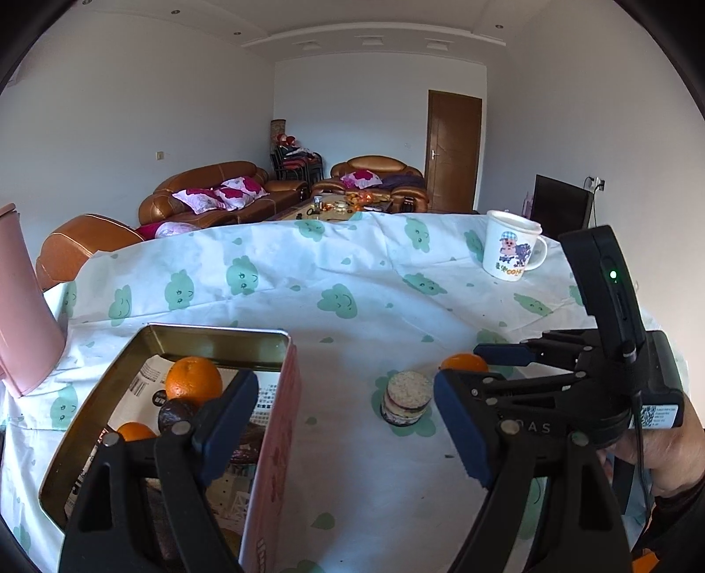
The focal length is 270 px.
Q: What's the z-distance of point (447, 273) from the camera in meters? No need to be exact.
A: ~0.4 meters
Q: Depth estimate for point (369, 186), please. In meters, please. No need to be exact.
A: ~3.3 meters
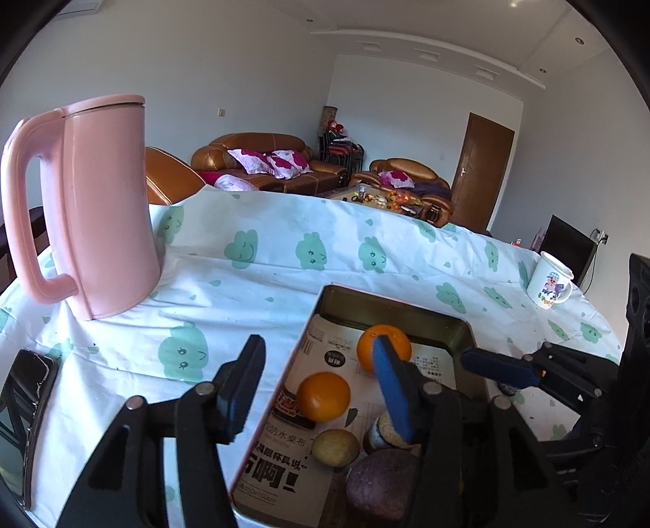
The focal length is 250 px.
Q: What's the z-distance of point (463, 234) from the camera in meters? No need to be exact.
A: ~0.4 meters
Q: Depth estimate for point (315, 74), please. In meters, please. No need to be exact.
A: ~3.2 meters
